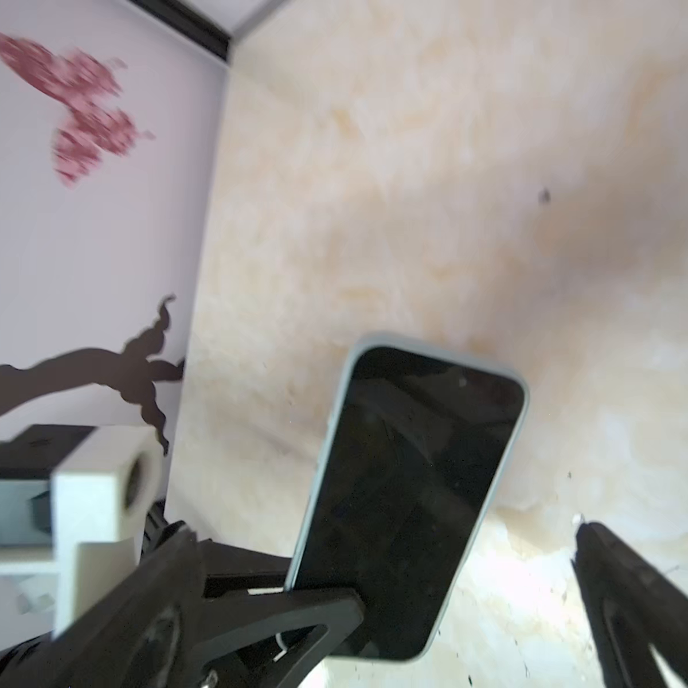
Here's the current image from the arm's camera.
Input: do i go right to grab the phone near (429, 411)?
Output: Yes.
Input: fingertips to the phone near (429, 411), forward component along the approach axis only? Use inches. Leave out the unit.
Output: 2
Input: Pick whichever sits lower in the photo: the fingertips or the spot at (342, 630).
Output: The spot at (342, 630).
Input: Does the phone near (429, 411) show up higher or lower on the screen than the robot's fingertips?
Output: Higher.
